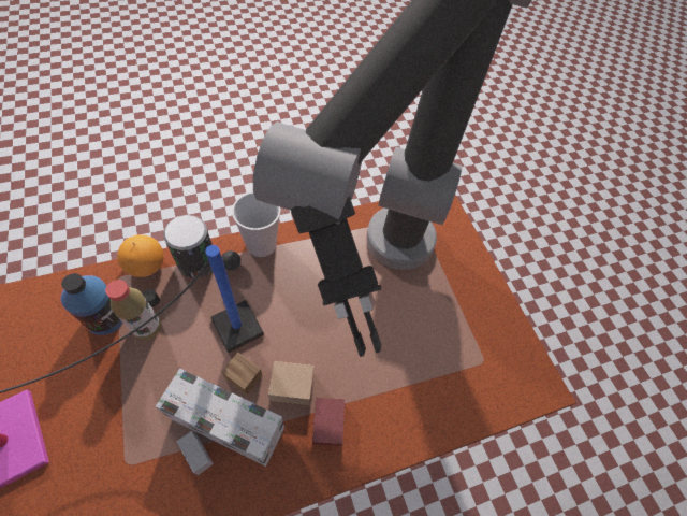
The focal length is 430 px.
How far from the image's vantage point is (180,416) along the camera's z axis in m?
0.618

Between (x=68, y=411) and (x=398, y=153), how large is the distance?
0.683m

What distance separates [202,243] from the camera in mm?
761

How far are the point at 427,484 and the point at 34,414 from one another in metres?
1.035

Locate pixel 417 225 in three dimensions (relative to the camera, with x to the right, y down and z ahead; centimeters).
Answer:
(13.5, -6.0, 80.0)

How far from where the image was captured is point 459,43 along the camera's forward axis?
0.555m

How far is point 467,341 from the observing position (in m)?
0.817

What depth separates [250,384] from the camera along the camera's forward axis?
0.718 meters

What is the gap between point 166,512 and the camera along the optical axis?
2.096 feet

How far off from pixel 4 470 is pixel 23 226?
1.273 metres

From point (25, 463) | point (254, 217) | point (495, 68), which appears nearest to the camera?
point (25, 463)

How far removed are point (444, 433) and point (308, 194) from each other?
46.9 centimetres

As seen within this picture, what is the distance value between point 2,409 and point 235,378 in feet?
1.178

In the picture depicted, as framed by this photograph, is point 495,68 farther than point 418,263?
Yes

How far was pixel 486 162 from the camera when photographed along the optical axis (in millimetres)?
1984

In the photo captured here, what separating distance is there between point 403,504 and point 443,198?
96.6 cm

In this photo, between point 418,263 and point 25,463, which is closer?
point 25,463

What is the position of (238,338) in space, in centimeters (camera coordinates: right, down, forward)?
(-18.5, 14.1, 76.8)

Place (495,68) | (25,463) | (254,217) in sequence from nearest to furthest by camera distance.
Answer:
(25,463) → (254,217) → (495,68)

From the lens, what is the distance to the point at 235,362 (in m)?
0.722

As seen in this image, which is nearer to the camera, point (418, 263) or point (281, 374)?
point (281, 374)

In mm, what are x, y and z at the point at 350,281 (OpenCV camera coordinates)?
(10, 32, 597)

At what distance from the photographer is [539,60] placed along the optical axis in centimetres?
242.9
